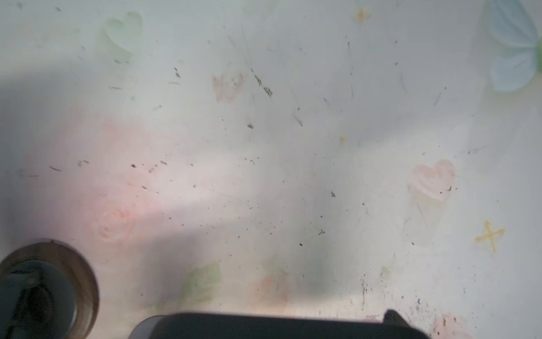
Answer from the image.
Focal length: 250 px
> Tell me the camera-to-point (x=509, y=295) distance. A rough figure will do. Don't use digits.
Two hundred one millimetres.
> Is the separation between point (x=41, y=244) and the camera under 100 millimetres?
No.
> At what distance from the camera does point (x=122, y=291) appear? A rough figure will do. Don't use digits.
Two hundred nineteen millimetres.
